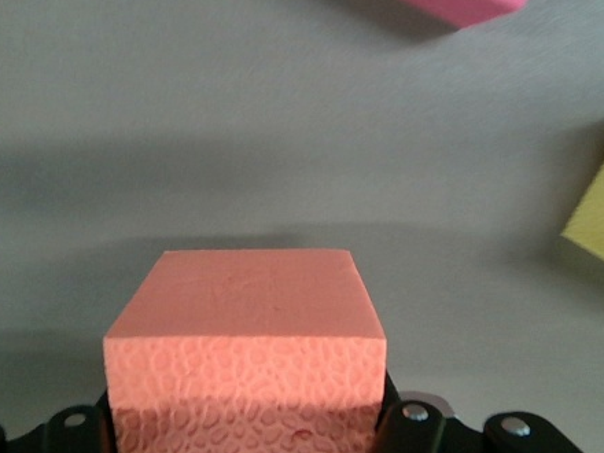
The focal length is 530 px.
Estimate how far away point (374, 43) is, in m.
0.210
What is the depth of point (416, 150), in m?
0.216
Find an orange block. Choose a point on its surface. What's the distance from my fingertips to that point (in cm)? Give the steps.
Where the fingertips would meet: pixel (256, 361), depth ≈ 16.4 cm
Orange block: pixel (247, 354), depth ≈ 11.7 cm
Ahead = object depth - fingertip depth = 11.7 - 16.4 = -4.7 cm
Right of the fingertips ≈ 0.1 cm
Down from the fingertips ≈ -1.9 cm
Straight-line distance = √(ahead² + right² + down²) = √((-4.7)² + 0.1² + (-1.9)²) = 5.1 cm
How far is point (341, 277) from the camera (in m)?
0.151
